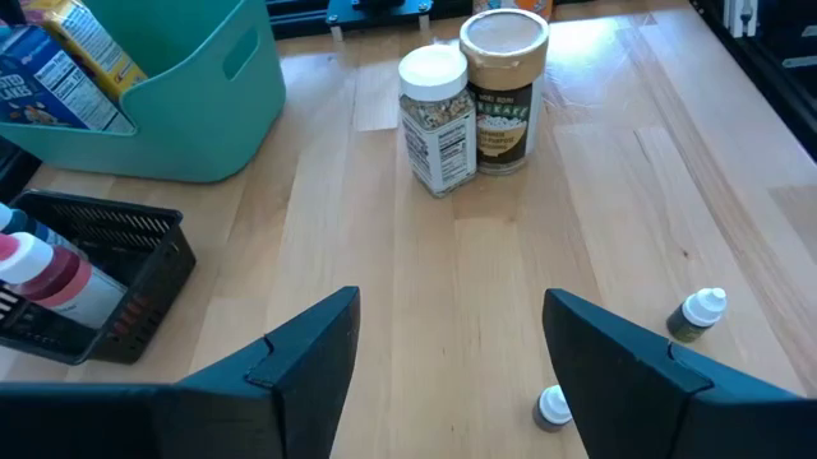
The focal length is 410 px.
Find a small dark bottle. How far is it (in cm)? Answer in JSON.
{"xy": [702, 310], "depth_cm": 22.7}
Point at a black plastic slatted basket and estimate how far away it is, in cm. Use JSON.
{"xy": [129, 236], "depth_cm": 33.0}
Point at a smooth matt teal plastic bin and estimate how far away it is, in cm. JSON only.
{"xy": [202, 109], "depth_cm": 32.0}
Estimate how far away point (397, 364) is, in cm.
26.7
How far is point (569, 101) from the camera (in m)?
0.39
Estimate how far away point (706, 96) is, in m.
0.37
